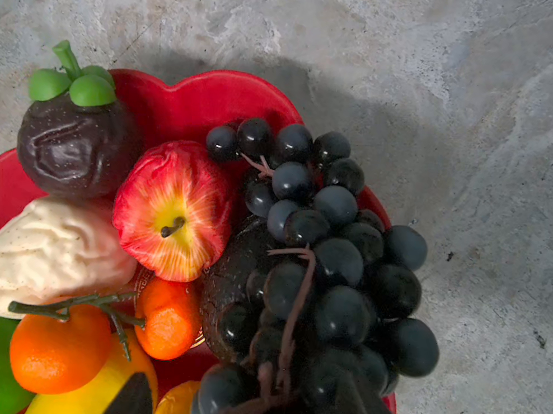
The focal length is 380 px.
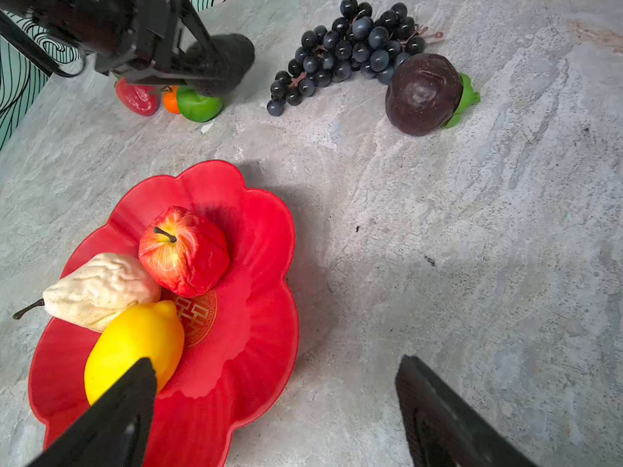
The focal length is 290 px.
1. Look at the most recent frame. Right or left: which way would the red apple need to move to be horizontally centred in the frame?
right
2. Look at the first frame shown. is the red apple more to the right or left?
left
